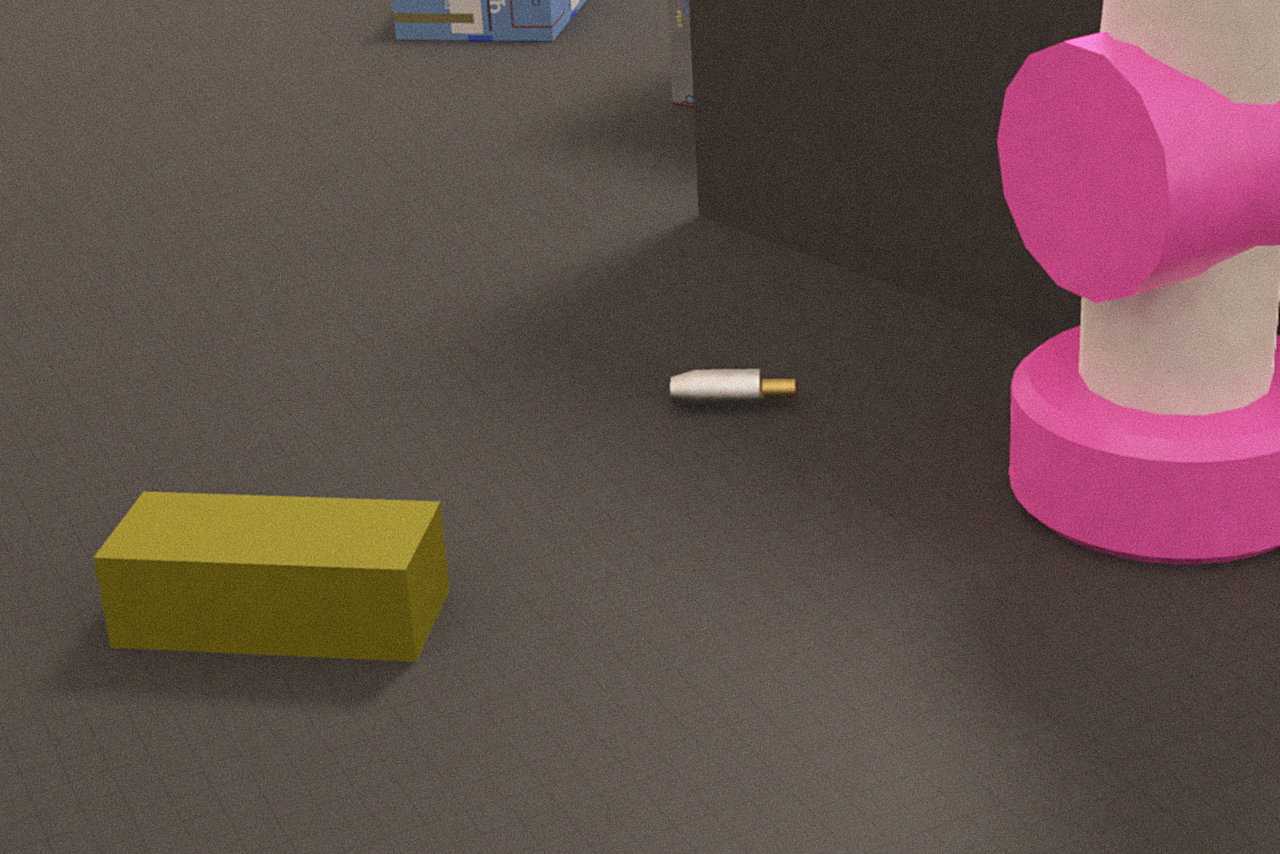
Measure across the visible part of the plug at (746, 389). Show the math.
Physical size ≈ 3.6 cm
Endpoints: (671, 389), (797, 389)
Size in the image = 797 - 671 = 126 px
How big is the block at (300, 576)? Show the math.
Physical size ≈ 8.6 cm
Endpoints: (96, 570), (448, 582)
Size in the image = sqrt((448 - 96)^2 + (582 - 570)^2) = 352 px
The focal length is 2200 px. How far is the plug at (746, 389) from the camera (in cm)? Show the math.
Distance = focal length * physical size / size in the image = 2200 * 3.6 / 126 = 62.9 cm
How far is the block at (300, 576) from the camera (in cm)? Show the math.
Distance = focal length * physical size / size in the image = 2200 * 8.6 / 352 = 53.8 cm
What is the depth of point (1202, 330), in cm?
53.5
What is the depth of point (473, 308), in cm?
71.7
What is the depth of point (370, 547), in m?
0.527
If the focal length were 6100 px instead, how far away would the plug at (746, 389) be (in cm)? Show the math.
Distance = focal length * physical size / size in the image = 6100 * 3.6 / 126 = 174.3 cm
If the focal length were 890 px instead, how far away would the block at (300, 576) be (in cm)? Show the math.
Distance = focal length * physical size / size in the image = 890 * 8.6 / 352 = 21.7 cm
